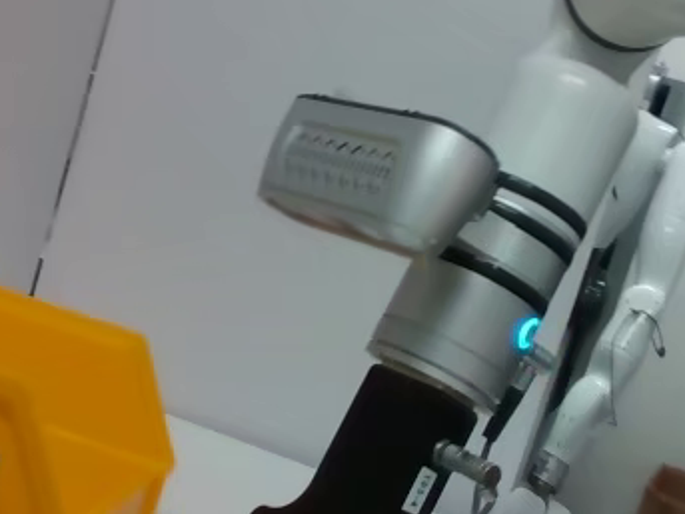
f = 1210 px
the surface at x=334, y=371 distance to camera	911 mm
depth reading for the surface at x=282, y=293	916 mm
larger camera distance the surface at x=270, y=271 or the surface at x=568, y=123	the surface at x=270, y=271
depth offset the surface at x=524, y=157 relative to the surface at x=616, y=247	-2030 mm
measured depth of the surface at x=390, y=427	453 mm
